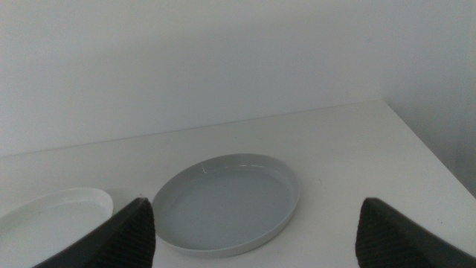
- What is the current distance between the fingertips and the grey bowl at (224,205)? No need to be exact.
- ~0.31 m.
